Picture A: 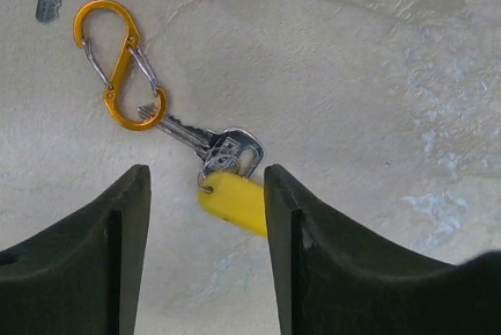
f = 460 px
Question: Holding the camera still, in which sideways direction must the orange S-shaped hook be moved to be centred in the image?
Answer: Right

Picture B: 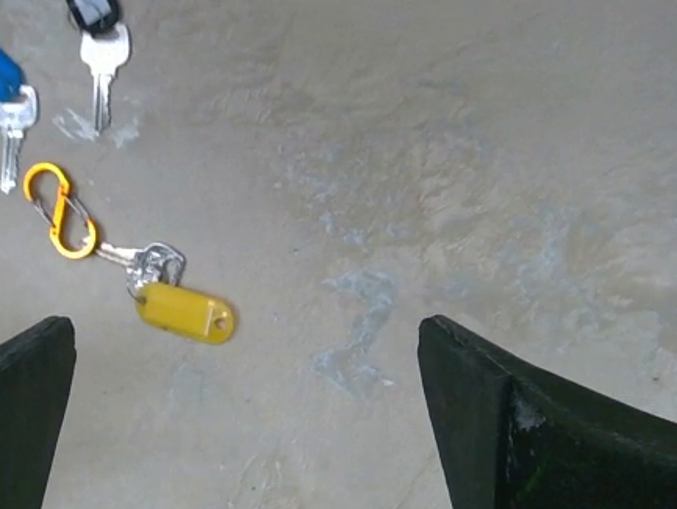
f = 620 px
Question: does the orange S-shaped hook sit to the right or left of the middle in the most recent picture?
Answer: Left

